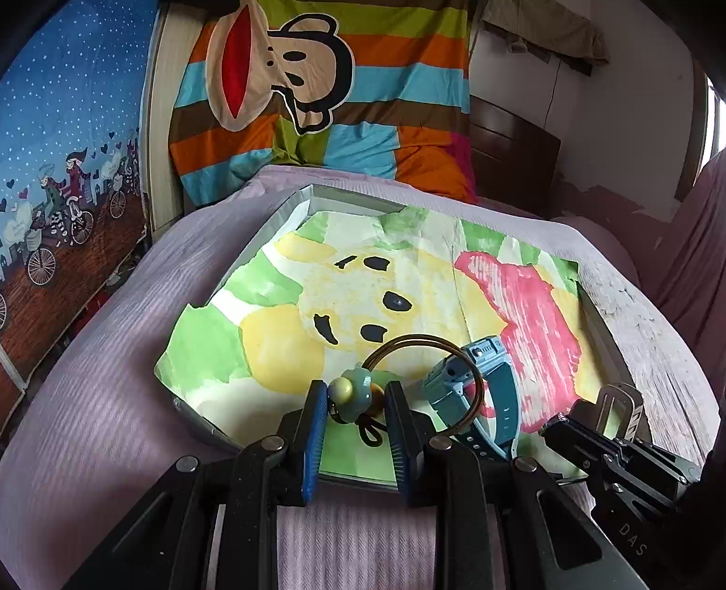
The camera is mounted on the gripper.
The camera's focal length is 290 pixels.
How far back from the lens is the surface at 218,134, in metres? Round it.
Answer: 0.86 m, roughly.
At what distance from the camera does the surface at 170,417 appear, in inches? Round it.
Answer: Close to 4 in.
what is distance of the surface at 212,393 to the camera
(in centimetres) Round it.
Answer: Around 11 cm.
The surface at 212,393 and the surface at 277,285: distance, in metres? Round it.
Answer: About 0.09 m, straight-line.
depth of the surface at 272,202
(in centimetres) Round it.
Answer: Around 33 cm.
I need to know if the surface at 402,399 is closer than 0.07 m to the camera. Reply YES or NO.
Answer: NO.
